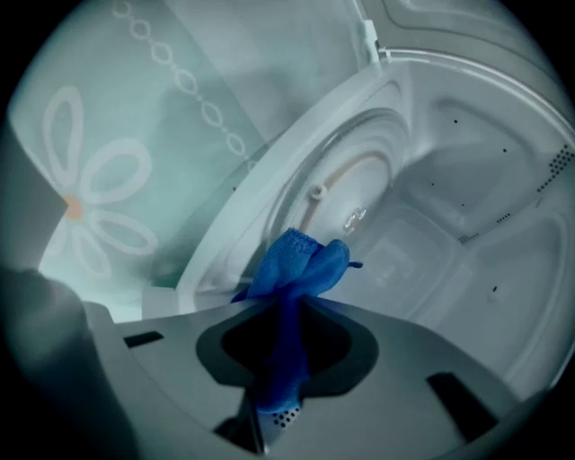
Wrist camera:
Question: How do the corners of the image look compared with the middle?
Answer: The corners are dark, while the middle is brighter.

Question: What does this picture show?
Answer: A gripper holds a piece of blue fabric in front of an open microwave-like appliance, beside a pale surface with a flower pattern.

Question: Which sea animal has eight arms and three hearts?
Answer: An octopus

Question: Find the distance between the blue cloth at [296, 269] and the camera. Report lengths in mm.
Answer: 106 millimeters

